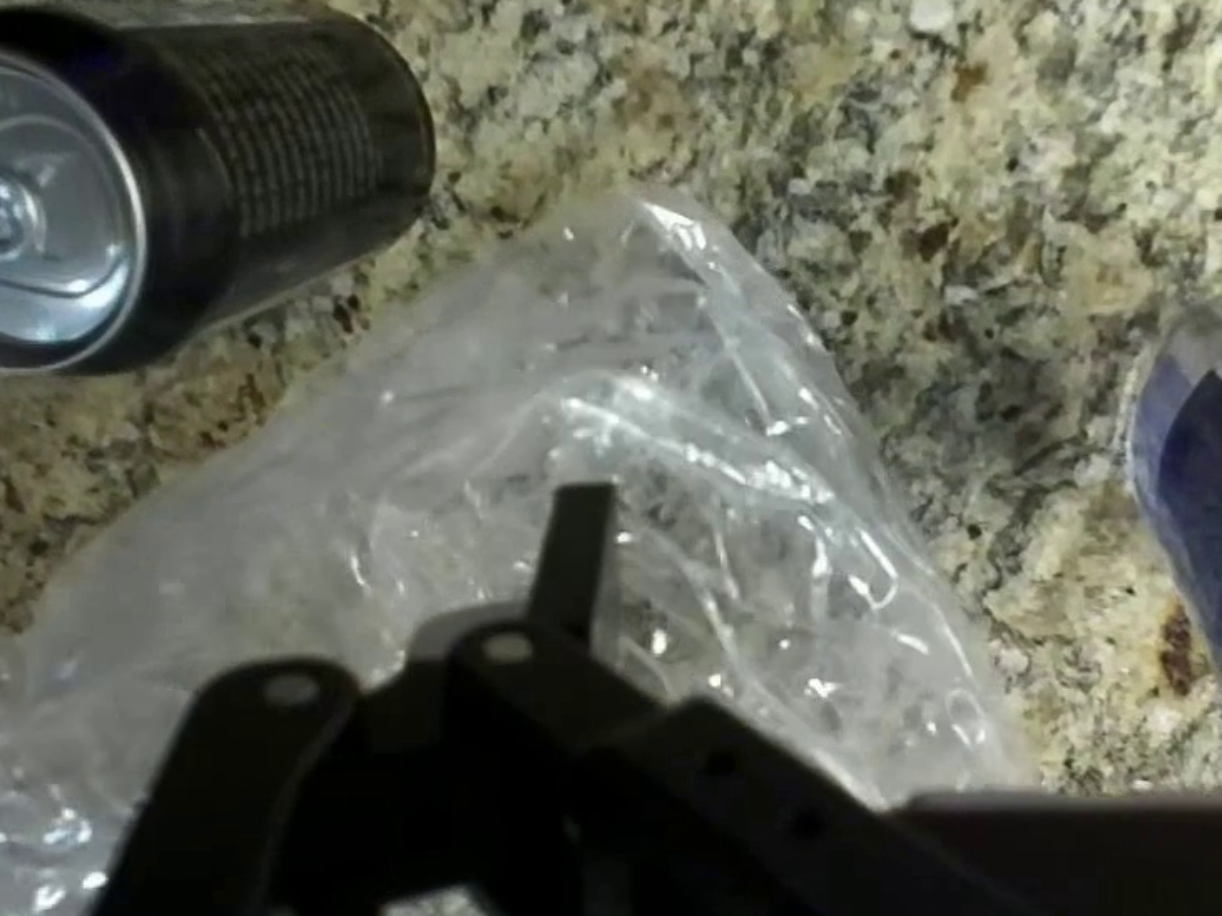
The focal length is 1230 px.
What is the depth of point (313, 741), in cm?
10.1
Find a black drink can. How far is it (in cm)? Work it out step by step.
Pixel: (293, 136)
Edges: (135, 7), (135, 368)
Apparent size = 368 - 7 = 361 px
True size: about 6.3 cm
Distance = focal length * true size / apparent size = 1230 * 6.3 / 361 = 21.5 cm
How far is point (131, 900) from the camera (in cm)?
8.4
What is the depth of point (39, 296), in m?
0.205
